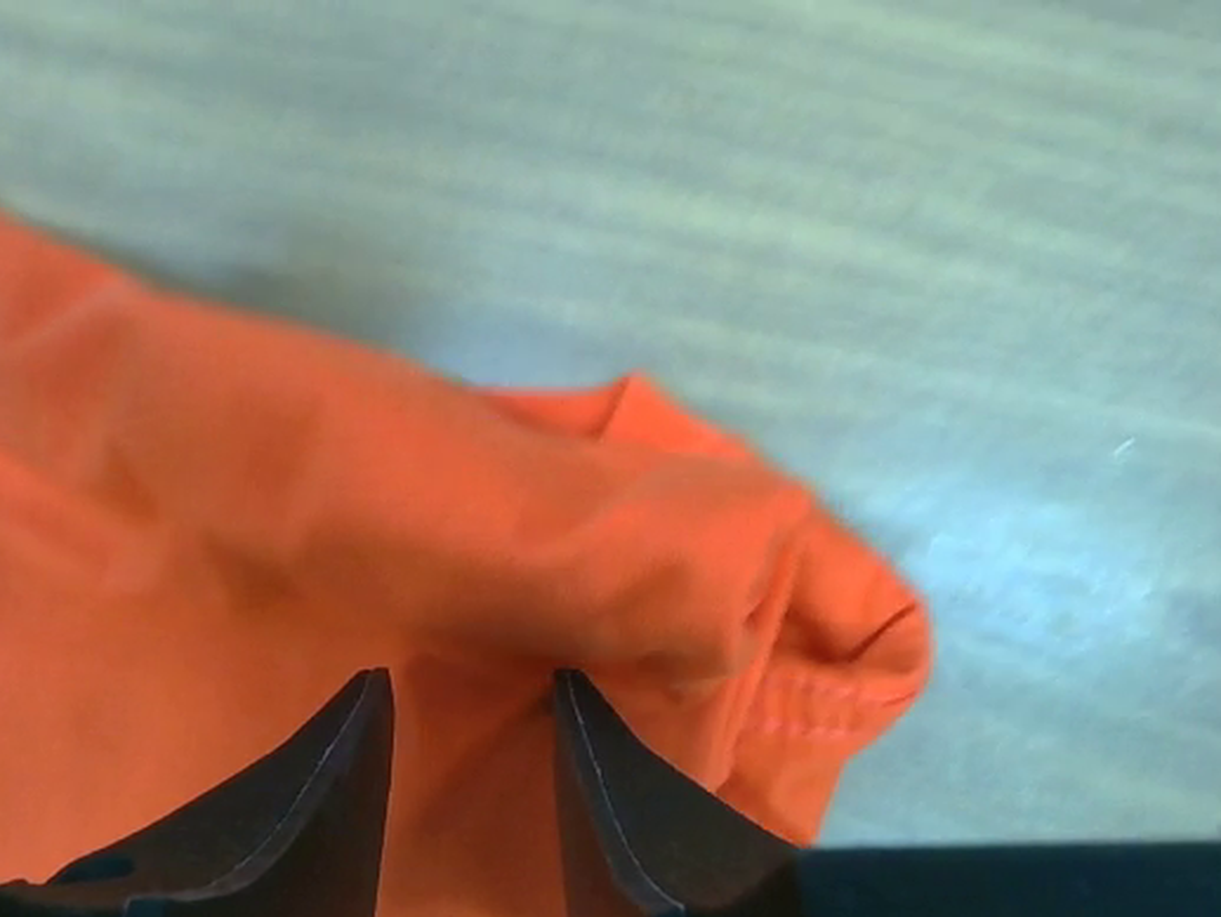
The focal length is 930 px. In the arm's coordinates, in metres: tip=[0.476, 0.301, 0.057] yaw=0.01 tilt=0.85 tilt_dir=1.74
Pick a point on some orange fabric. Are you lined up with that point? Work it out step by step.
Orange fabric: at (83, 524)
Spot straight below the gripper: (484, 681)
Gap right in the picture ~ -0.085 m
Gap up in the picture ~ 0.028 m
Picture right, in the arm's axes = (cos(yaw), sin(yaw)) = (cos(0.01), sin(0.01)) = (1.000, 0.010)
Picture up, in the arm's axes = (-sin(yaw), cos(yaw)) = (-0.010, 1.000)
Move = gap right * picture right + gap up * picture up = -0.085 * (1.000, 0.010) + 0.028 * (-0.010, 1.000) = (-0.085, 0.027) m
Goal = tip + move = (0.476, 0.301) + (-0.085, 0.027) = (0.391, 0.328) m
Distance to move = sqrt((-0.085)**2 + 0.027**2) = 0.089 m
Lined up (within 0.02 m)? 0.089 >= 0.02, so no
